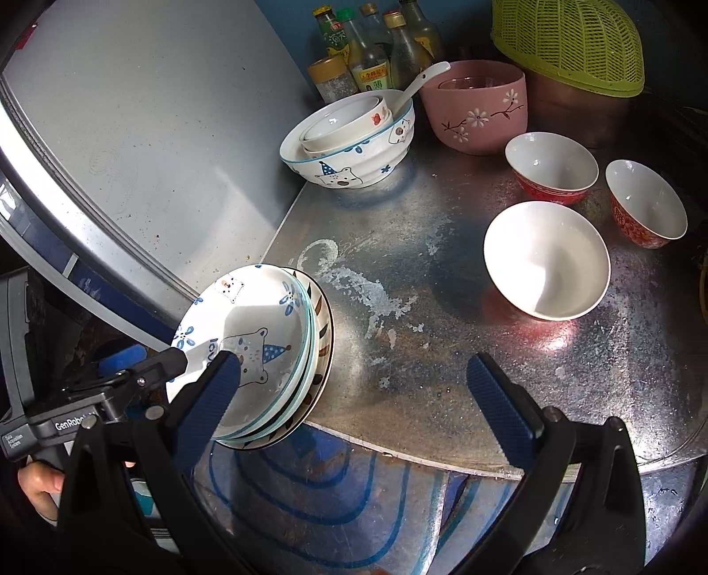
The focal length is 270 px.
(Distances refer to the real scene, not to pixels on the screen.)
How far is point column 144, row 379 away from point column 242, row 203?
34.0 cm
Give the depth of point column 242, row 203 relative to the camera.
39.4 cm
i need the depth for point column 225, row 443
19.0 cm
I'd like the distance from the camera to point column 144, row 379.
11.0 cm
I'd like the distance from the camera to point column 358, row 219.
33.4 cm
